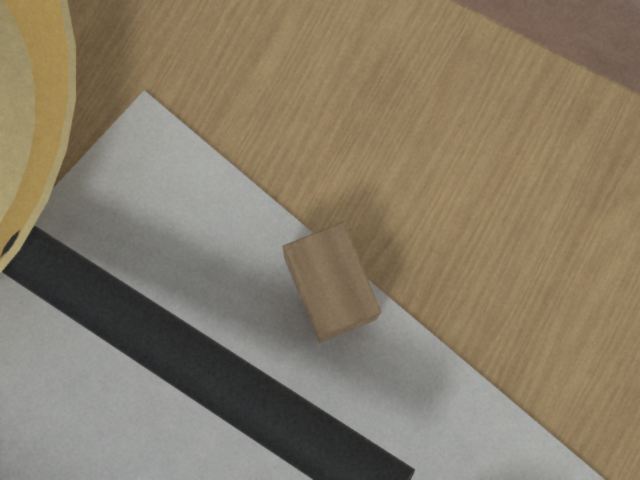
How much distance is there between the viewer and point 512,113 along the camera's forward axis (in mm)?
435

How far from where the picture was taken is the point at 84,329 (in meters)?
0.415

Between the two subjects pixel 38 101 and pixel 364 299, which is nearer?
pixel 364 299

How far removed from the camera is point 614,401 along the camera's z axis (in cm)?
41.4

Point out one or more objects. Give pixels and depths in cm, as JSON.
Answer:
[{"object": "block", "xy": [331, 282], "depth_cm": 38.5}]

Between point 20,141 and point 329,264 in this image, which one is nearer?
point 329,264

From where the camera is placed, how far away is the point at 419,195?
42.8cm

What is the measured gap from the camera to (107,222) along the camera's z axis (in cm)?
42.3

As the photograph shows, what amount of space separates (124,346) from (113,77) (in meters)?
0.132

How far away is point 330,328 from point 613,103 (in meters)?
0.163

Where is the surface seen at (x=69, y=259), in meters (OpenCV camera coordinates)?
(-0.094, 0.007, 0.376)

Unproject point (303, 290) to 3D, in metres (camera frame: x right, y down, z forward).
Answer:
(-0.006, 0.019, 0.384)

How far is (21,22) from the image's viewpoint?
432 mm

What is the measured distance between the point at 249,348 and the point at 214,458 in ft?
0.152

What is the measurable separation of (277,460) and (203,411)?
0.036 m

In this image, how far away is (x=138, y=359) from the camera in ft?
1.197

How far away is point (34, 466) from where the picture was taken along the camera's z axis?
405mm
